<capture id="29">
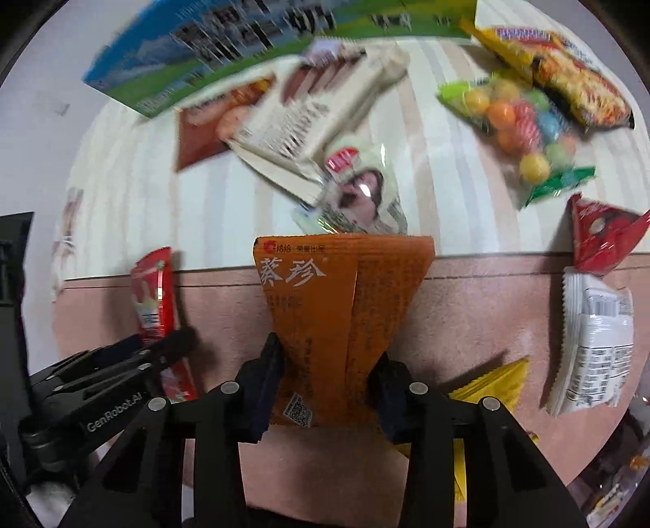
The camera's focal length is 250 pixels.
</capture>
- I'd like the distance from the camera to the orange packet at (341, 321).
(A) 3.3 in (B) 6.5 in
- A
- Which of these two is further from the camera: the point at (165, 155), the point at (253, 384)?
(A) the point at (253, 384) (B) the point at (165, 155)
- B
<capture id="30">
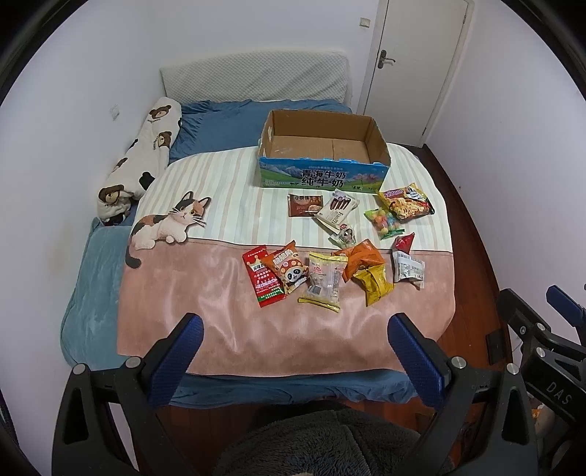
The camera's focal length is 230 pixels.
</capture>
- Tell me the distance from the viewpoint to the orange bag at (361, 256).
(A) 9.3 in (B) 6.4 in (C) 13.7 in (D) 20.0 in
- D
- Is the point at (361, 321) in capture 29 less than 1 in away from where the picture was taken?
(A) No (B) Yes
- A
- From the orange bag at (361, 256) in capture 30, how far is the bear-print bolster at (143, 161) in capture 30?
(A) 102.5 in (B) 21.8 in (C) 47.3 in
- C
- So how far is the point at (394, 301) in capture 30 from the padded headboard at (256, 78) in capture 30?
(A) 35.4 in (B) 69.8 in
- B
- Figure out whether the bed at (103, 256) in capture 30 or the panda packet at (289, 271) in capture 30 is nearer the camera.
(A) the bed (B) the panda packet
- B
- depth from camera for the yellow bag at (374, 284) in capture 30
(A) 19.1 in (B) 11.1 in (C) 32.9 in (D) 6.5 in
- A
